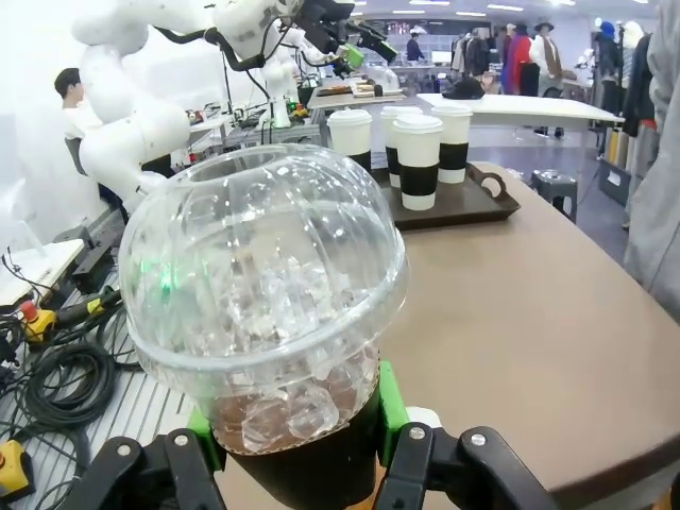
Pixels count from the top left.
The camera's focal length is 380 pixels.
Let's figure out how wide the cup at pixel column 419, row 132 is. Measure in cm. Use a full sentence.
To grasp the cup at pixel column 419, row 132, the gripper must open about 7.0cm.
